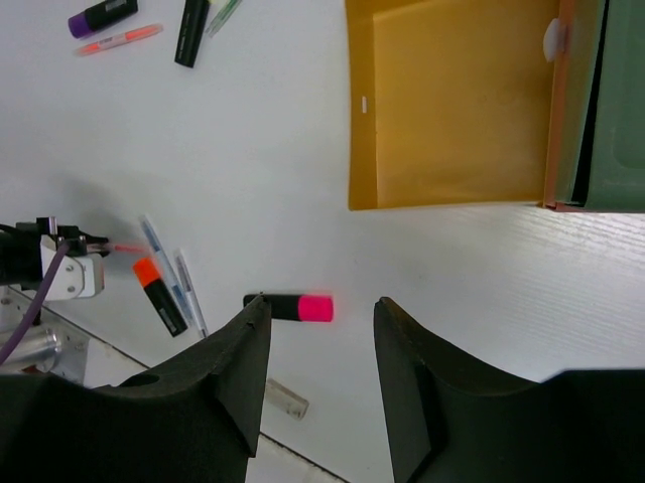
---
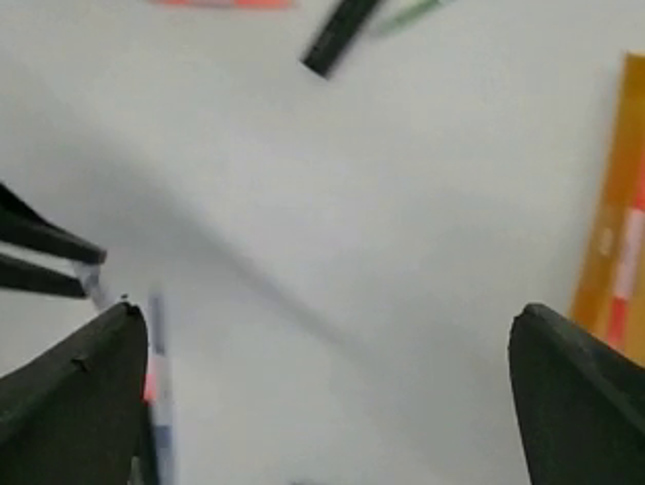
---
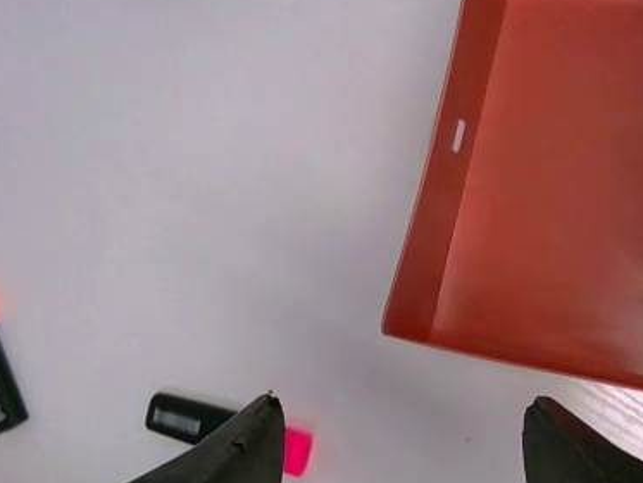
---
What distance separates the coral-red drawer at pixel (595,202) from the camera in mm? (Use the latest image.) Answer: It's about 298 mm away.
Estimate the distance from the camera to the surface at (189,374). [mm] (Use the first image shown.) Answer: I'd estimate 77 mm.
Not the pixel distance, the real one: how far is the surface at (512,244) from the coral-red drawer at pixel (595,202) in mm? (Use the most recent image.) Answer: ~42 mm
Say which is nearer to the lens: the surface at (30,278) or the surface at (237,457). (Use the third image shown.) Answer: The surface at (237,457), by the look of it.
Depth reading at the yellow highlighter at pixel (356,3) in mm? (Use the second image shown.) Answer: Maybe 538 mm.
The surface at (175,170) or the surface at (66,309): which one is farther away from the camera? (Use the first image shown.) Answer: It's the surface at (66,309).
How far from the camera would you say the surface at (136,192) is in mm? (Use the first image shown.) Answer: I'd estimate 503 mm.
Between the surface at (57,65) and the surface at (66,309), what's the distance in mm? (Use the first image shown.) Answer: Around 346 mm, point to point.
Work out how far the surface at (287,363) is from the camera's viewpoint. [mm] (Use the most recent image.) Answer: It's 411 mm away.
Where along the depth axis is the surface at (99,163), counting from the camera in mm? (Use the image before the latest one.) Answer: It's 644 mm away.
